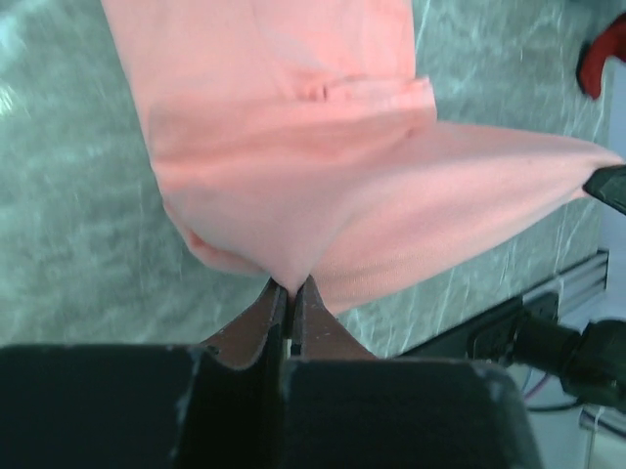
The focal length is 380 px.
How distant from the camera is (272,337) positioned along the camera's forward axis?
8.5cm

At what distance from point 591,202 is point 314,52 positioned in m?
0.530

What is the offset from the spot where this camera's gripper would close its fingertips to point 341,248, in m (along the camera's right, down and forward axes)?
(0.019, -0.013, 0.013)

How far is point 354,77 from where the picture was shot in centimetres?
27.8

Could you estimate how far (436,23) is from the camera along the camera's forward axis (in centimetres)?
33.1

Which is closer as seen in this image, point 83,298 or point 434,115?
point 83,298

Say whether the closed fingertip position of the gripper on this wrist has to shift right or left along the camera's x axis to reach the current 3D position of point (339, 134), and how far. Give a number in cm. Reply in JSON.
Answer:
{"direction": "right", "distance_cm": 2.6}

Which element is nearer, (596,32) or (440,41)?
(440,41)

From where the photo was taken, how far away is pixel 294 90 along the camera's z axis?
9.91 inches

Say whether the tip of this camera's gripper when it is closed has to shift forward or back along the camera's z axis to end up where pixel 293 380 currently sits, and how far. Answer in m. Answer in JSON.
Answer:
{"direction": "back", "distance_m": 0.117}

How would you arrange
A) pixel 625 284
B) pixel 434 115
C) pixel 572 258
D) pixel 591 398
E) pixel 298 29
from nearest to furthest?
pixel 298 29 → pixel 434 115 → pixel 591 398 → pixel 572 258 → pixel 625 284

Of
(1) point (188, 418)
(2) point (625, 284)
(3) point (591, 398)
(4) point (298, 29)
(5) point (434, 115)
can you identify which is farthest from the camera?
(2) point (625, 284)

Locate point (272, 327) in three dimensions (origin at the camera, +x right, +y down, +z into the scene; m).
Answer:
(-0.009, 0.021, 0.090)

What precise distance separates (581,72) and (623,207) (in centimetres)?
37.7

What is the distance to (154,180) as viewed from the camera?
22.1 cm

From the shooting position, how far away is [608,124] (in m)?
0.566

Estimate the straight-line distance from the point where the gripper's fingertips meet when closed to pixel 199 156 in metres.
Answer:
0.113

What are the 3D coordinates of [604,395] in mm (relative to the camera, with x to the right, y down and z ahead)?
(286, 155, 370)

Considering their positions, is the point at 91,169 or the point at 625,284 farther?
the point at 625,284

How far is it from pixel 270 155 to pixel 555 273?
48.5 cm

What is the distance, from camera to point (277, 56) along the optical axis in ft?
0.798

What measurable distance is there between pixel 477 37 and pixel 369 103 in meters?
0.171

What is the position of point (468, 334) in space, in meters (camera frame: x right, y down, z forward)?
(0.176, 0.110, 0.429)

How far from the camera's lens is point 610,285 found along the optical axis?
2.110ft

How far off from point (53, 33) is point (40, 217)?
9.1 cm

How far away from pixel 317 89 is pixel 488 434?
0.256m

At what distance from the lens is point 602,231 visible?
2.058ft
